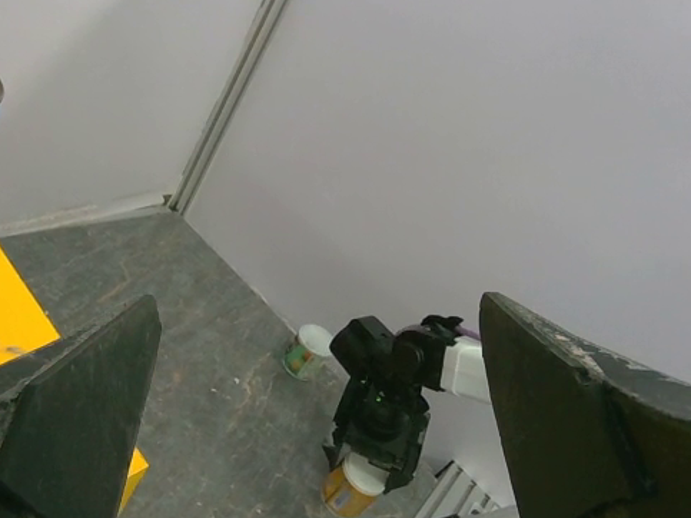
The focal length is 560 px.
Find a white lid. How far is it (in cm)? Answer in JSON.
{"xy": [362, 475], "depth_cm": 71.3}
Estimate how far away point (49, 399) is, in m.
0.09
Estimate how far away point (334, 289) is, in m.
1.02
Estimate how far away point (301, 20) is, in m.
0.96
